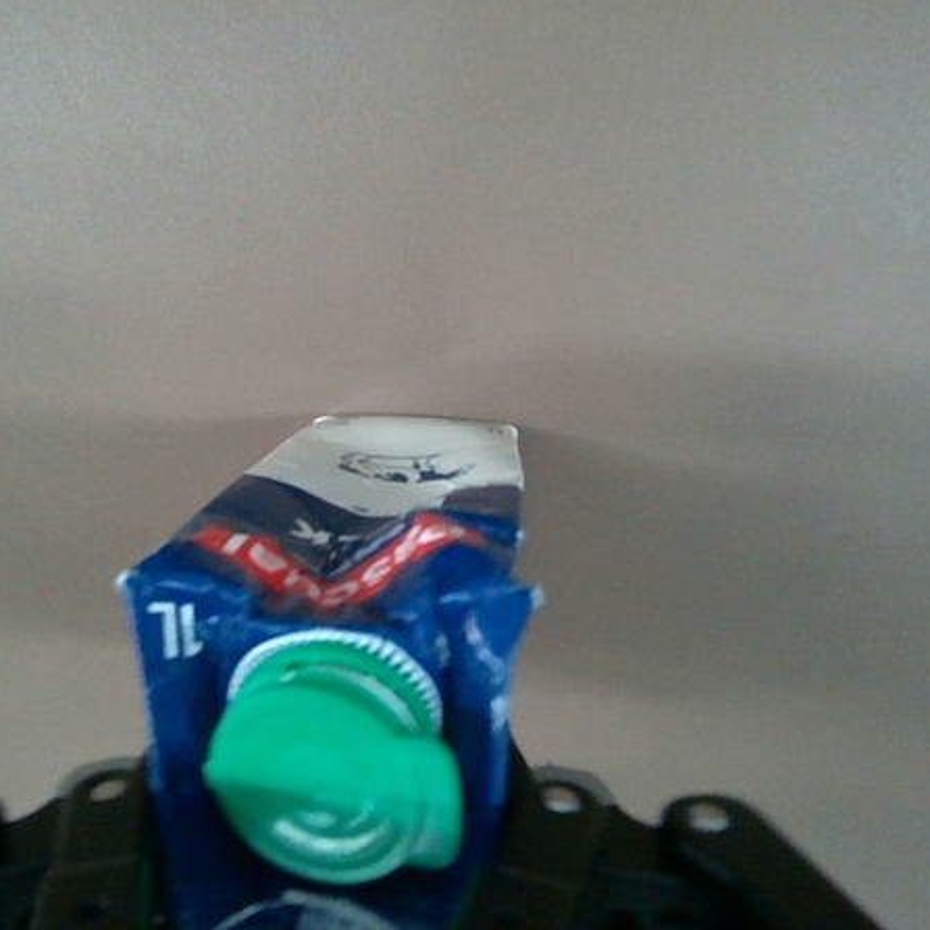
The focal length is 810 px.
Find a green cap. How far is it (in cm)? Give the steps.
Location: (331, 772)
Endpoints: (305, 630), (351, 882)
Apparent span = √((351 − 305)² + (882 − 630)²) = 256 px
True span ≈ 3.4 cm
Depth = focal length × true span ÷ apparent span = 810 × 3.4 ÷ 256 = 10.8 cm
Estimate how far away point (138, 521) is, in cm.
31.4
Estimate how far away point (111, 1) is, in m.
0.267
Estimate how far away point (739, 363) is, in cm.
28.5
